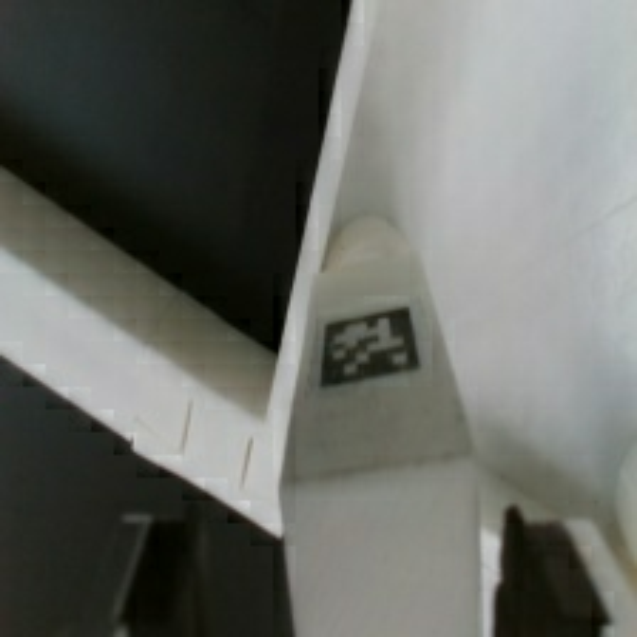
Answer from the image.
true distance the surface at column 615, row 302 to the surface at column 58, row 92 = 19.2 cm
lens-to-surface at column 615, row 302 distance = 15.1 cm
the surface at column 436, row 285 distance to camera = 15.4 cm
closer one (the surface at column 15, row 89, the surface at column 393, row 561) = the surface at column 393, row 561
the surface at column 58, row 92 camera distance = 15.3 cm
